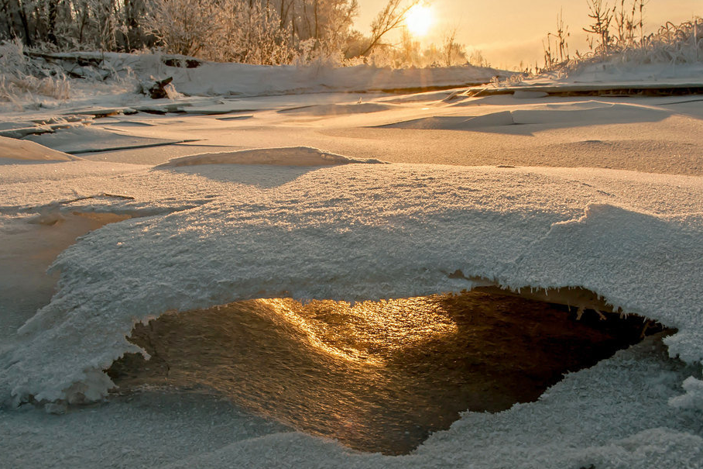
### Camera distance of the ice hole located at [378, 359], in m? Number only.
1.134

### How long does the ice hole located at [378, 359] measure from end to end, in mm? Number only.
950

